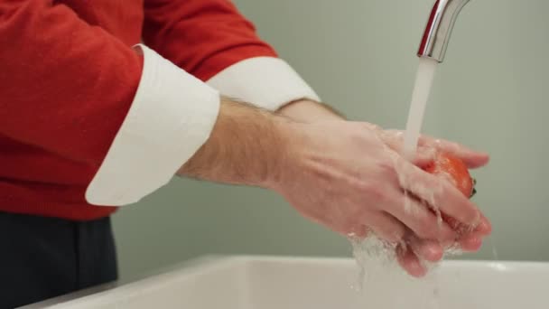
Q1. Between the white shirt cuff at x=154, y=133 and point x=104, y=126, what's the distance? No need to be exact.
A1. roughly 4 centimetres

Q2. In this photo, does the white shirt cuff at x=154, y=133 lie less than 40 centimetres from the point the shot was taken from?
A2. no

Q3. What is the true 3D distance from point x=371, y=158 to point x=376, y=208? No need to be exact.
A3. roughly 5 centimetres

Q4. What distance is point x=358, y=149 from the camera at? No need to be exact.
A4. roughly 88 centimetres

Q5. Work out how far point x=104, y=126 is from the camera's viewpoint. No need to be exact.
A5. roughly 79 centimetres

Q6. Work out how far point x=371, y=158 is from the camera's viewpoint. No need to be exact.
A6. roughly 88 centimetres

